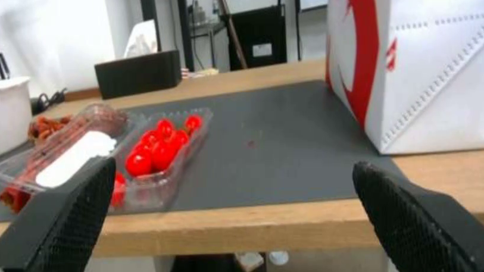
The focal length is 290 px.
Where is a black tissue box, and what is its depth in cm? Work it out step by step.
Location: (149, 72)
Edge pixels: (98, 82), (180, 67)
Apparent span = √((180 - 98)² + (82 - 67)²) = 83 px
Actual span ≈ 23.8 cm
Distance = focal length × actual span / apparent span = 290 × 23.8 / 83 = 83.2 cm
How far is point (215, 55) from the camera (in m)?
1.931
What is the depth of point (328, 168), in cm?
29.8
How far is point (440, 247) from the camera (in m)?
0.077
